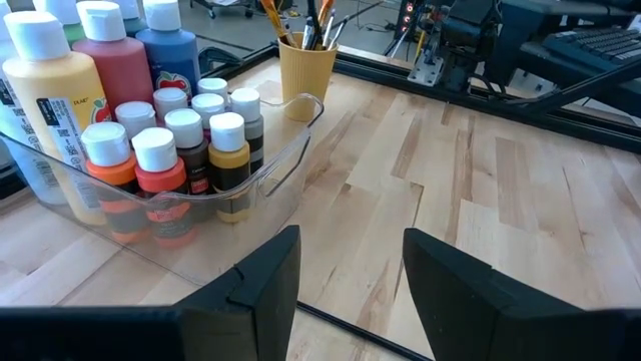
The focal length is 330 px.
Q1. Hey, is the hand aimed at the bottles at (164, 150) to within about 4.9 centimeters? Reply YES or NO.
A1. NO

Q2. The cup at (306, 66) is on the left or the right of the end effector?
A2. left

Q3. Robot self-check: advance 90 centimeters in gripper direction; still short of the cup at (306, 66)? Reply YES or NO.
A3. NO

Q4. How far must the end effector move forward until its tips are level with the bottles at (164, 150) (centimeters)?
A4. 12.2 centimeters

